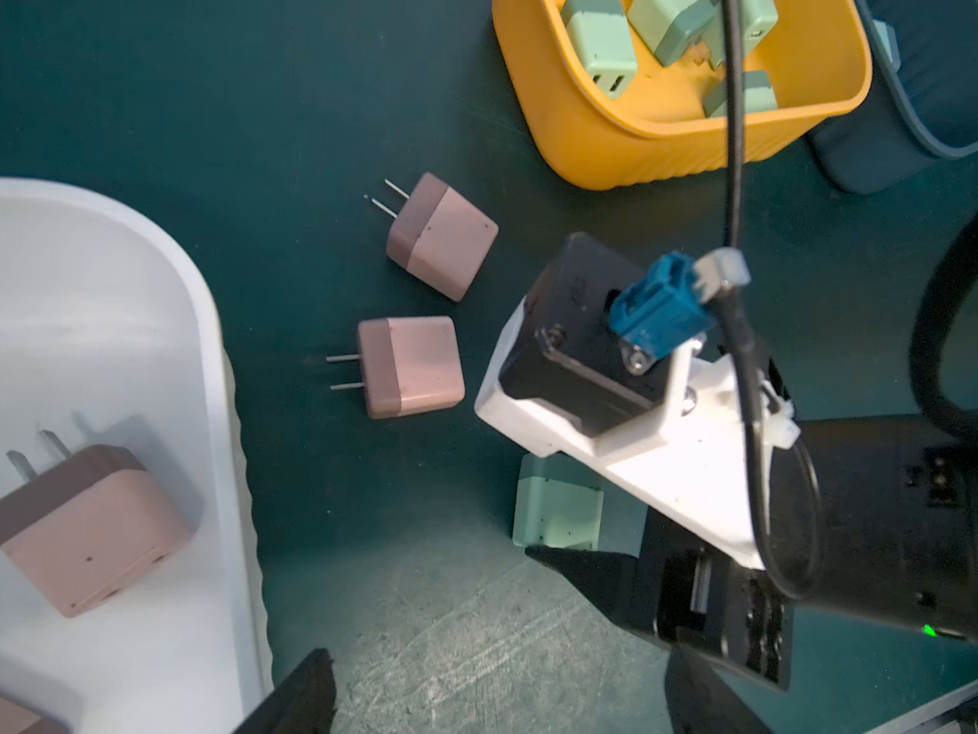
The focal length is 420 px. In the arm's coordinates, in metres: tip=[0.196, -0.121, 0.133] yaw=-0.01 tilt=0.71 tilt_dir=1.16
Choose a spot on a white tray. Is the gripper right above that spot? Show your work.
White tray: pixel (62, 330)
Going straight down, the gripper lands at: (422, 556)
Offset right in the image ≈ -0.149 m
Offset up in the image ≈ 0.091 m
Image right, in the arm's axes = (cos(yaw), sin(yaw)) = (cos(-0.01), sin(-0.01)) = (1.000, -0.010)
Image up, in the arm's axes = (-sin(yaw), cos(yaw)) = (0.010, 1.000)
Move = offset right * image right + offset up * image up = -0.149 * (1.000, -0.010) + 0.091 * (0.010, 1.000) = (-0.148, 0.092) m
Goal = tip + move = (0.196, -0.121) + (-0.148, 0.092) = (0.048, -0.029) m
Distance to move = sqrt((-0.148)^2 + 0.092^2) = 0.174 m
Lined up (within 0.02 m)? 0.174 >= 0.02, so no
